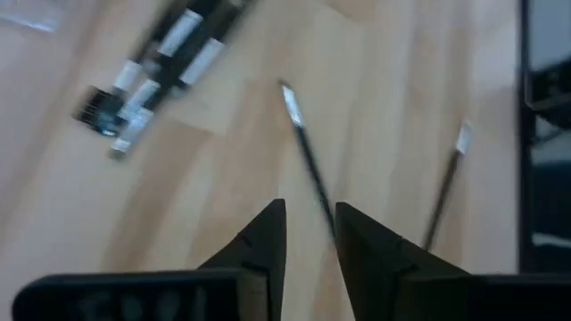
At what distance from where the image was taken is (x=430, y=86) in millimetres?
263

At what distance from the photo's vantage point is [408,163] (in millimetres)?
238

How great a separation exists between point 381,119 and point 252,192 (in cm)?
12.3

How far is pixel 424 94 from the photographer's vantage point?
0.848 feet

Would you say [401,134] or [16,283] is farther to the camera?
[401,134]

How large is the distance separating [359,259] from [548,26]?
1.394ft

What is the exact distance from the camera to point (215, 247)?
18.0 centimetres

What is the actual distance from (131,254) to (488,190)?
0.289 metres

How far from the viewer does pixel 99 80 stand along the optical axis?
0.178 m

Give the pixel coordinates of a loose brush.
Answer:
(310, 164)

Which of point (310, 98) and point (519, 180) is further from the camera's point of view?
point (519, 180)

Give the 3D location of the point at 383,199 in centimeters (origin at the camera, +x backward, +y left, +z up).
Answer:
(-22.4, -7.4, -2.8)

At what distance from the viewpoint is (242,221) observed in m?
0.188

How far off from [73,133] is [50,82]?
3.4 cm

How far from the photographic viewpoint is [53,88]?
6.67 inches

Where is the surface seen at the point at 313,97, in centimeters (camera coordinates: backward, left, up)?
(-22.3, -2.0, 5.0)

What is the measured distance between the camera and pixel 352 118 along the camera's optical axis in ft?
0.755

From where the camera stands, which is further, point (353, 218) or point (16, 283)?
point (16, 283)
